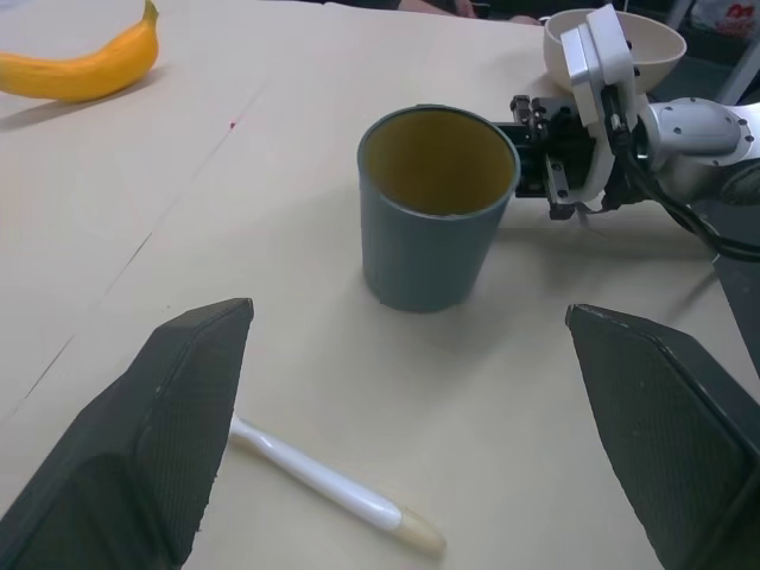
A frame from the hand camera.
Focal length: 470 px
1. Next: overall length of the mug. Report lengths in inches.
4.8 inches end to end.
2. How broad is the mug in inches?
Just about 3.1 inches.
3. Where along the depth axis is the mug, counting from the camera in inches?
I'd say 9.3 inches.
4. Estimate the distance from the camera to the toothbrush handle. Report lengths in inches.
Around 8.8 inches.
